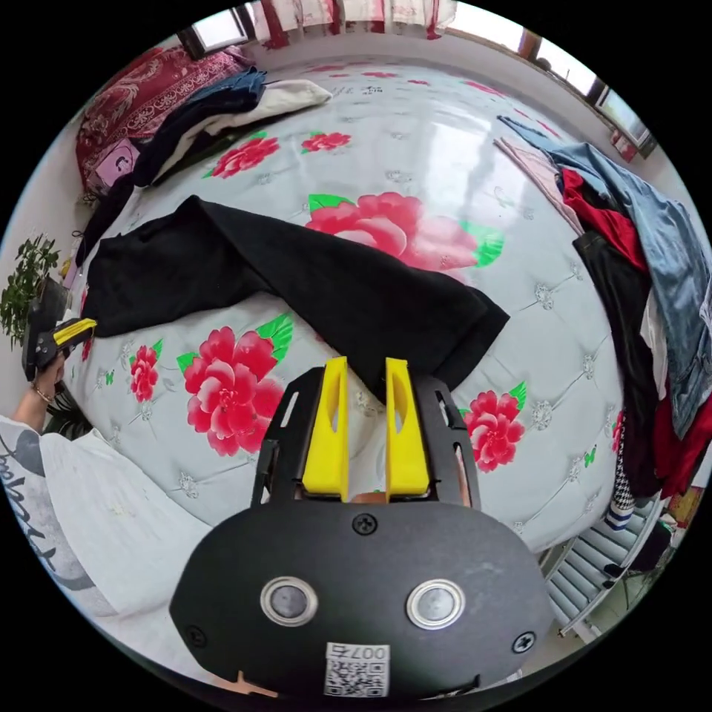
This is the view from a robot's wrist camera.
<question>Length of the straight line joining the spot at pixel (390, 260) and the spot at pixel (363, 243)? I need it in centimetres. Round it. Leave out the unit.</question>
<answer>5</answer>
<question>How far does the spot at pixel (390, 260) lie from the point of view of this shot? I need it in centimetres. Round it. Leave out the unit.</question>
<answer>18</answer>
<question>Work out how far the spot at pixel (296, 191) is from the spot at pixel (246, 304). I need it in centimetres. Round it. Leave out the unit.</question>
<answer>18</answer>
